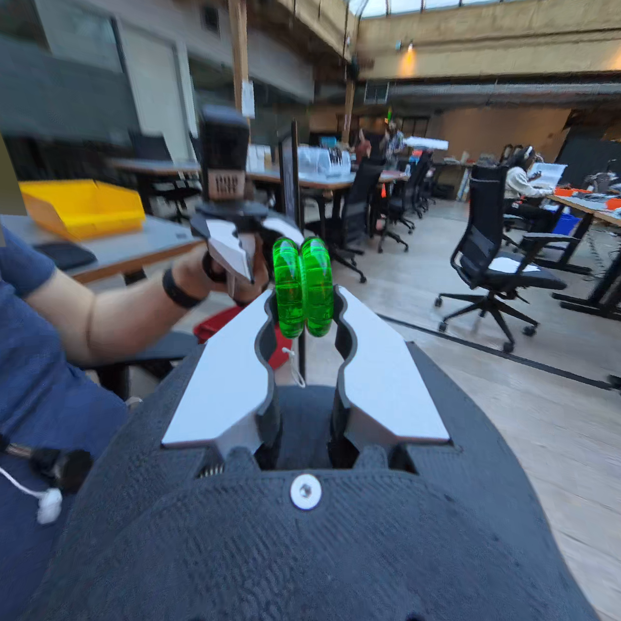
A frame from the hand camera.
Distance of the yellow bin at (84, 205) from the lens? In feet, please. 3.0 ft.
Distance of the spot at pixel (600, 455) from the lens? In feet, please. 3.5 ft.
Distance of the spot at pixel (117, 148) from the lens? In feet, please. 13.7 ft.
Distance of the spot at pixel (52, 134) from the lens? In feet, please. 11.5 ft.
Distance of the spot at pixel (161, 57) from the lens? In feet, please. 14.2 ft.
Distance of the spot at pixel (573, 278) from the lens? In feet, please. 9.3 ft.
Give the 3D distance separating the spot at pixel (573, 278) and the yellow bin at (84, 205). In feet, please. 13.6 ft.
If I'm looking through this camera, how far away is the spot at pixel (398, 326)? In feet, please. 5.9 ft.
